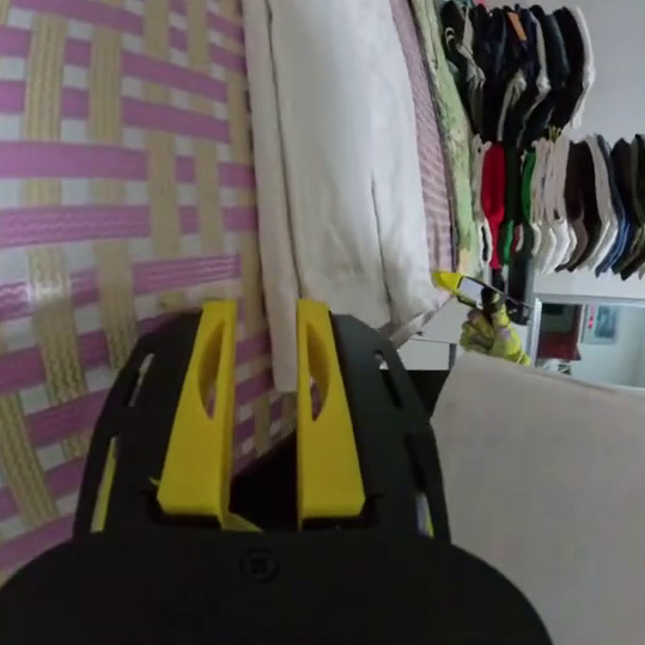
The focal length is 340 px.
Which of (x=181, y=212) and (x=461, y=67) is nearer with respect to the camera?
(x=181, y=212)

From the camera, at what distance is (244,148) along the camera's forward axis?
156 millimetres

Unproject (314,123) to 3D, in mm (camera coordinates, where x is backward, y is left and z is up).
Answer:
(-185, 3, 121)

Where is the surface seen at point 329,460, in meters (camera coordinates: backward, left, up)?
(-0.073, -0.002, -0.031)

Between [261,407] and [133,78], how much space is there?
0.563 ft

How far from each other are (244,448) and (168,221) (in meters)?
0.12

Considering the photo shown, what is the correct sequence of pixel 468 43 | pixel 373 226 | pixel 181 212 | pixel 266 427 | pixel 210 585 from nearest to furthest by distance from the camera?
pixel 210 585 < pixel 181 212 < pixel 266 427 < pixel 373 226 < pixel 468 43

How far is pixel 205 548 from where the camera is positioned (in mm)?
48

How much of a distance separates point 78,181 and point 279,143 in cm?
11.2

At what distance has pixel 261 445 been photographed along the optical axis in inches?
7.27

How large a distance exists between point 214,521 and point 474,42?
0.99m

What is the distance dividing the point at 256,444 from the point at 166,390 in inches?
4.43

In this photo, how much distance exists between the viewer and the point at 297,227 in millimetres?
179

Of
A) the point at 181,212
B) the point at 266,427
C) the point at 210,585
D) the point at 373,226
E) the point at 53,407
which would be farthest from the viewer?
the point at 373,226

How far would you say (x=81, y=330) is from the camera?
0.303 feet

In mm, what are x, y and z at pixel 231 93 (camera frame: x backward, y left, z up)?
(-144, 44, 117)

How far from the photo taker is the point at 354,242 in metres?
0.24

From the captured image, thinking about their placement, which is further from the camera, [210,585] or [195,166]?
[195,166]

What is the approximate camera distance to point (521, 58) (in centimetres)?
59.9

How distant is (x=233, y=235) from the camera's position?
154mm

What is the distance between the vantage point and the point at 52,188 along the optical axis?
0.257 ft

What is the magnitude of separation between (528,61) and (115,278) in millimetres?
993

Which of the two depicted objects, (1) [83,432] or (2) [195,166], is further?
(2) [195,166]
